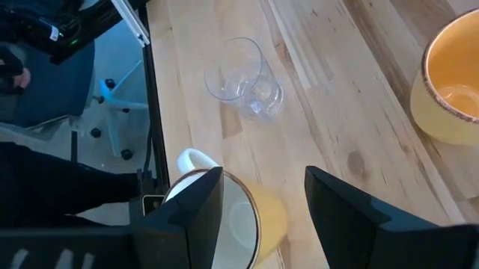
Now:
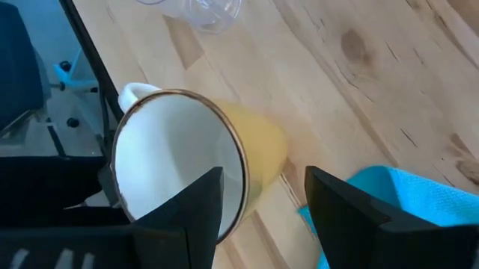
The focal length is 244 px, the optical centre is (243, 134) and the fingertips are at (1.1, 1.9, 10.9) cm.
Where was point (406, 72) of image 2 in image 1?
[391, 195]
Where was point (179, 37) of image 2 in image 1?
[226, 115]
